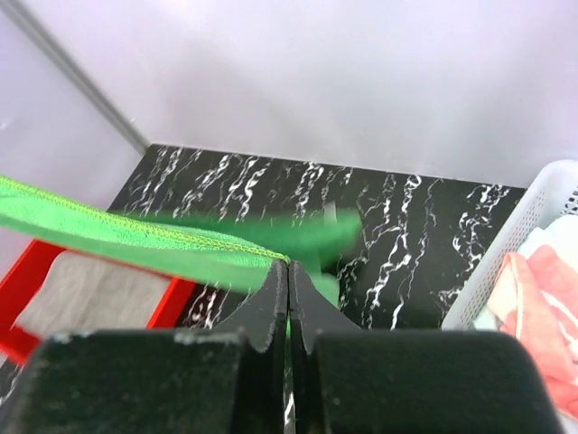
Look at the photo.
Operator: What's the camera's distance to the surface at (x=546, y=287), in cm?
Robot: 48.6 cm
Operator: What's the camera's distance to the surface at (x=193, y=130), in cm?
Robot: 87.0 cm
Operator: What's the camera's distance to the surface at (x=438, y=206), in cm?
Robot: 65.6 cm
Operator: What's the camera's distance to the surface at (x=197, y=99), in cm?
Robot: 75.7 cm
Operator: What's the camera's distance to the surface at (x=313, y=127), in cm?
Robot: 69.7 cm
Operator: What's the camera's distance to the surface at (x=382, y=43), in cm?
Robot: 49.0 cm
